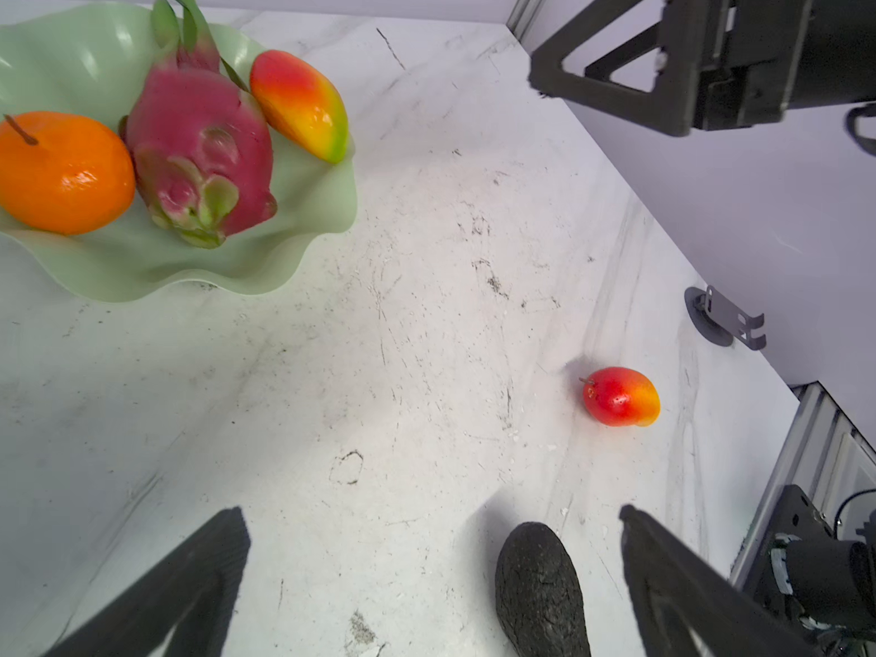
camera frame: the location of the dragon fruit @ (194,129) relative to the fruit bowl @ (71,61), as left/right, up/down, forward/back distances? No need to be exact.
0.10 m right, then 0.06 m down, then 0.03 m back
Should the orange @ (63,182) go left or right if it is to be horizontally centred in this photo?
right
